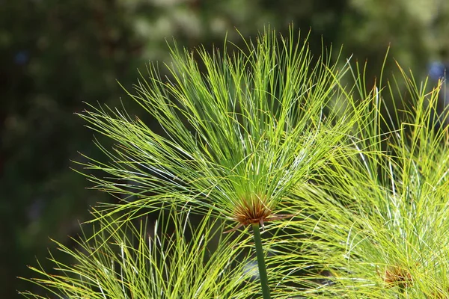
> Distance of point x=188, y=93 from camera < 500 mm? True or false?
false
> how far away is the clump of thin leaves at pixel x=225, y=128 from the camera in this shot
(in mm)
1147
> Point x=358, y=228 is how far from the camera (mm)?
1287
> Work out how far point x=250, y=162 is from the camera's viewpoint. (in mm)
1135
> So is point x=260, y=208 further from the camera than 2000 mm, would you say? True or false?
false
